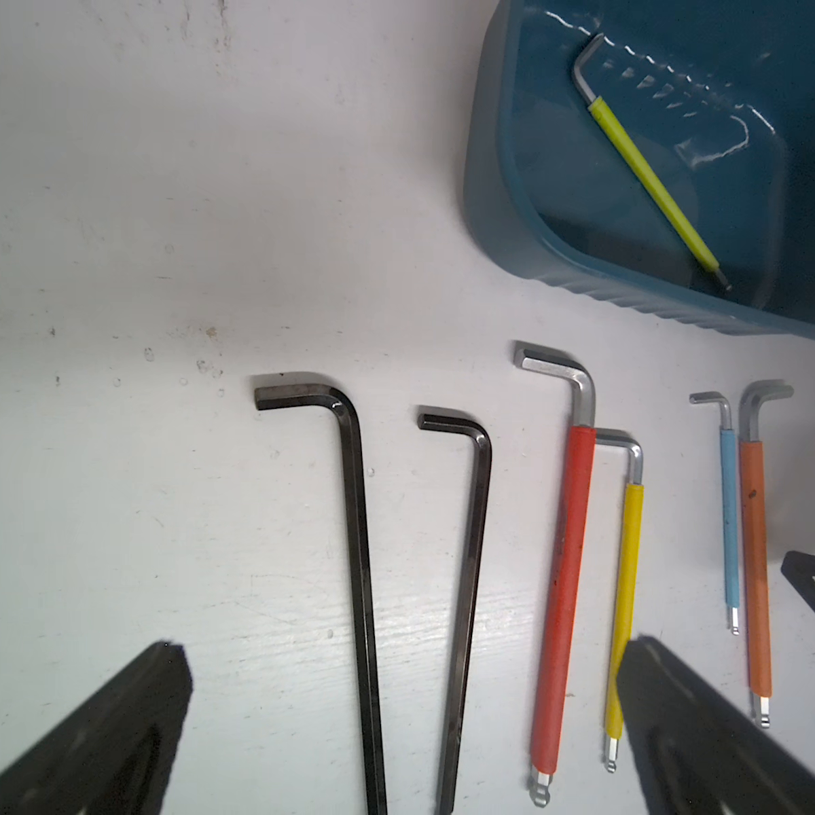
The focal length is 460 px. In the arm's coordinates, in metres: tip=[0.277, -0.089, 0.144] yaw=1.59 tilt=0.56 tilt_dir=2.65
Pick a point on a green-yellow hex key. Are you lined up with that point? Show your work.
Green-yellow hex key: at (598, 106)
Spot straight below the gripper: (326, 514)
Offset right in the image ≈ 0.149 m
Offset up in the image ≈ 0.205 m
Image right, in the arm's axes = (cos(yaw), sin(yaw)) = (cos(1.59), sin(1.59)) = (-0.019, 1.000)
Image up, in the arm's axes = (-sin(yaw), cos(yaw)) = (-1.000, -0.019)
Move = offset right × image right + offset up × image up = 0.149 × (-0.019, 1.000) + 0.205 × (-1.000, -0.019) = (-0.208, 0.145) m
Goal = tip + move = (0.277, -0.089) + (-0.208, 0.145) = (0.069, 0.056) m
Distance to move = √((-0.208)² + 0.145²) = 0.254 m
Lined up (within 0.02 m)? 0.254 ≥ 0.02, so no
